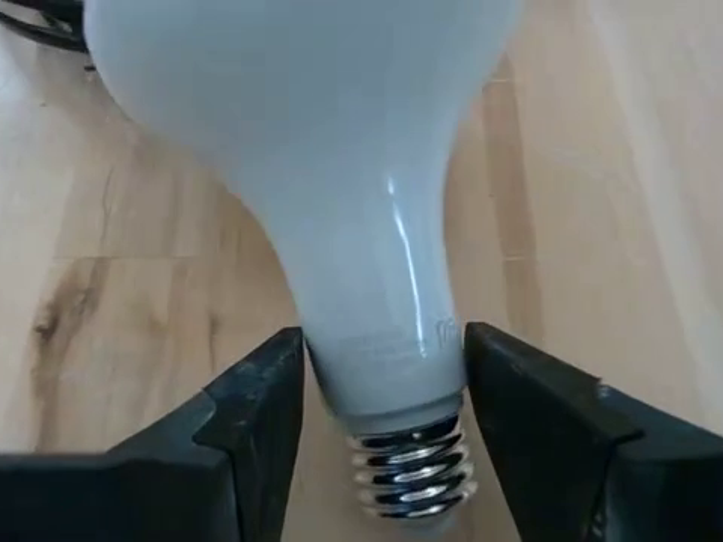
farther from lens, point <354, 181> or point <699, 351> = point <699, 351>
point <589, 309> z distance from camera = 13.7 centimetres
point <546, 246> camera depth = 14.5 centimetres
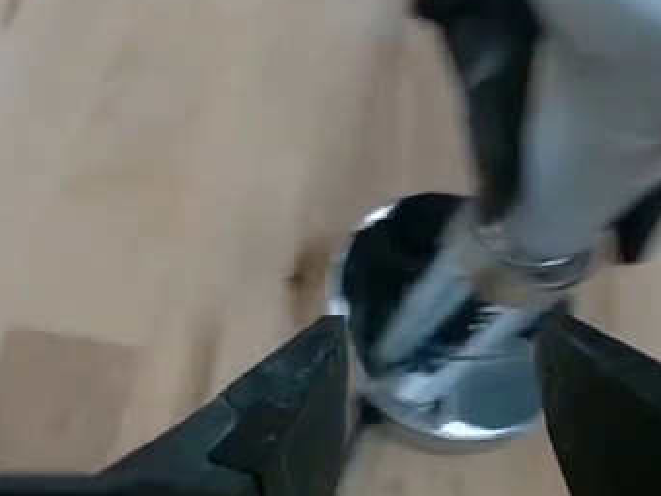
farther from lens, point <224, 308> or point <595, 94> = point <224, 308>
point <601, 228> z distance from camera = 15.3 centimetres
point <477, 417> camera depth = 21.1 centimetres
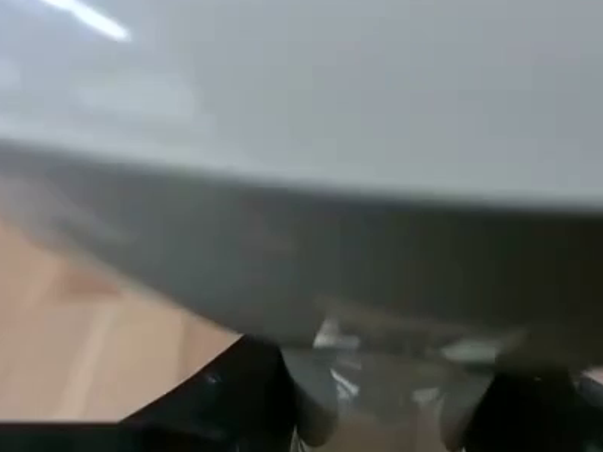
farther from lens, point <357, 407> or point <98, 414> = point <98, 414>
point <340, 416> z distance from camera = 7.4 centimetres
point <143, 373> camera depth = 23.3 centimetres
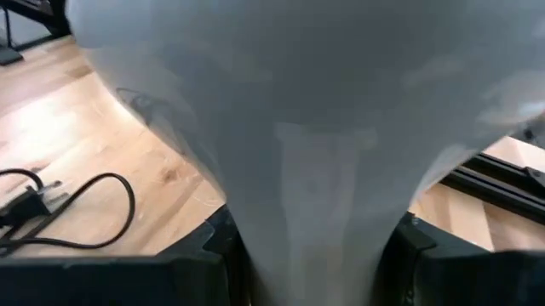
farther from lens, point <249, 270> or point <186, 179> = point <186, 179>
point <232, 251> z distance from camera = 7.1 centimetres
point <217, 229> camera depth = 7.1 centimetres
